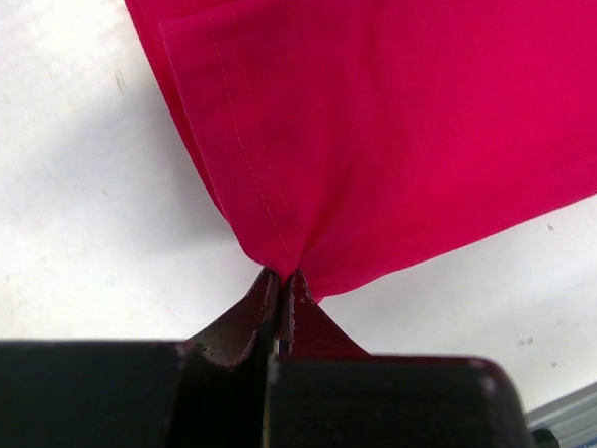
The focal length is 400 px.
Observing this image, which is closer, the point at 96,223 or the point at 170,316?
the point at 96,223

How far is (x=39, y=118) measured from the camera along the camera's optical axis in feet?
0.42

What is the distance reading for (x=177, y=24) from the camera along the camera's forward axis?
4.53 inches

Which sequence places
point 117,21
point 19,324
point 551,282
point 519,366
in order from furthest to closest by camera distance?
point 519,366 > point 551,282 > point 19,324 > point 117,21

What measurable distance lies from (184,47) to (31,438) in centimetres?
11.2

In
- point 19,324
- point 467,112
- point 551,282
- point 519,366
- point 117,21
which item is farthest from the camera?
point 519,366

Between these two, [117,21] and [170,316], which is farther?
[170,316]

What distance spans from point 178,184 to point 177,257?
0.03 metres

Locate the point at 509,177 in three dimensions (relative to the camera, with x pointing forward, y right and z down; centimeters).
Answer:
(16.2, 8.7, -1.9)

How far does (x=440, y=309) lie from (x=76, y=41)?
0.20 metres

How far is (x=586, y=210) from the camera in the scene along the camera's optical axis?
0.621 ft

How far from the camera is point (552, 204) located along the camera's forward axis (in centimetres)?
17.5

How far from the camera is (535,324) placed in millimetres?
230

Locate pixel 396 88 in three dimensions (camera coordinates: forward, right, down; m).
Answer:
(0.135, 0.034, -0.046)

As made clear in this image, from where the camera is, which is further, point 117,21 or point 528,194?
point 528,194

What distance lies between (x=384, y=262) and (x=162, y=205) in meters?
0.09

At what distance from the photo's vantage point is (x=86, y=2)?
0.11m

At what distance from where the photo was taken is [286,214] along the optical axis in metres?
0.14

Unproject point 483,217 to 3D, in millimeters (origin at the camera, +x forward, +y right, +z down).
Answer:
(168, 79, -3)

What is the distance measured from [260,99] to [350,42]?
33mm

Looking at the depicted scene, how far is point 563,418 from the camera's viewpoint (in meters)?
0.30

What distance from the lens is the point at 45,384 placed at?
3.2 cm

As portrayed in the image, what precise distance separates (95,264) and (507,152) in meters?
0.17
